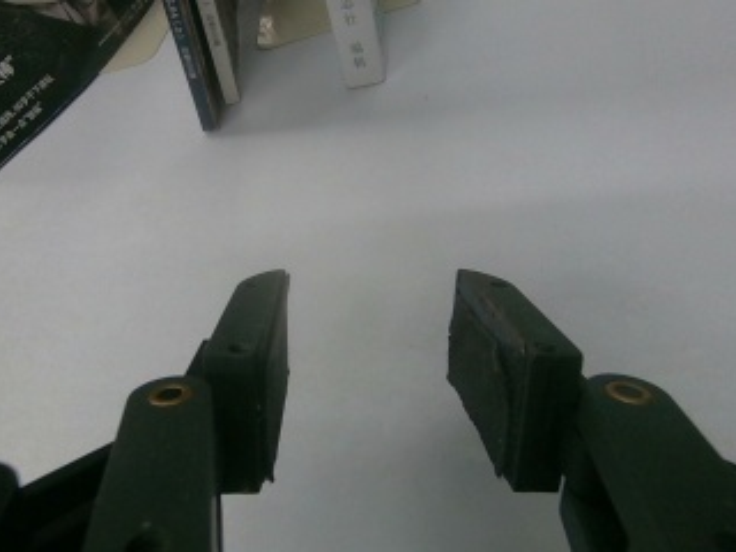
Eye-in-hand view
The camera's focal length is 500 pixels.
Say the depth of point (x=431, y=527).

It's about 11.8 cm away.

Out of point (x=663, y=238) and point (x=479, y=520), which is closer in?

The nearer one is point (x=479, y=520).

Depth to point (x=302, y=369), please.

The camera is 14.9 cm from point (x=302, y=369).

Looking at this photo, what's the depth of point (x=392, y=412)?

Around 13.5 cm.

